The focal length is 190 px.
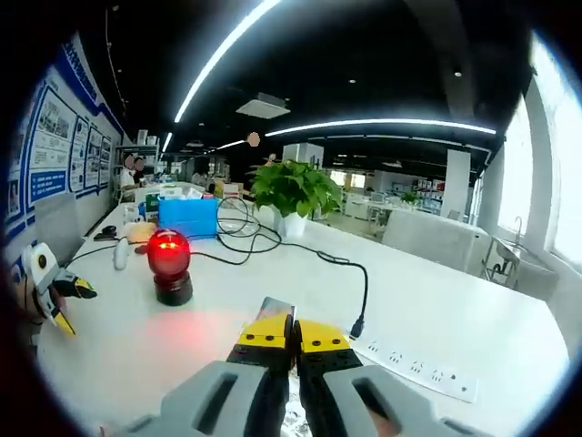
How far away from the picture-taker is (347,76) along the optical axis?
7.326 ft

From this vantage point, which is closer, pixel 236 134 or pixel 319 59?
pixel 319 59

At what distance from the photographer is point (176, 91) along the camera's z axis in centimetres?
257.4

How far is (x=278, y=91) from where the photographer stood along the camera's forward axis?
298.1cm

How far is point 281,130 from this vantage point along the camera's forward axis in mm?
4748

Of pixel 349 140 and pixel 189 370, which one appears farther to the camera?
pixel 349 140

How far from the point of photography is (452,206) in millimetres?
3623

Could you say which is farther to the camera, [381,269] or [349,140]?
[349,140]

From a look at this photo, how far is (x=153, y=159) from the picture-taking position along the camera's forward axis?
3719mm

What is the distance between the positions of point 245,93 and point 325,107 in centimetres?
166.6

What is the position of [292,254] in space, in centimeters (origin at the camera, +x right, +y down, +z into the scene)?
(-3.1, 9.6, 60.7)

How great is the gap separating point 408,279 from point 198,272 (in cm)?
57.7

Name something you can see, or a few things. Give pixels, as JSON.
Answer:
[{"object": "sheet", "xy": [275, 308]}]

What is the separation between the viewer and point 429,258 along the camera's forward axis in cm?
70.3

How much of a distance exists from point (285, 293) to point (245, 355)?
34.1 centimetres

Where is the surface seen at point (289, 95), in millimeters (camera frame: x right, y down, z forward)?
(-240, -2485, 3111)

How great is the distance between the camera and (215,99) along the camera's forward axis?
10.575 feet

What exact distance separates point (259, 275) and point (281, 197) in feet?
1.075
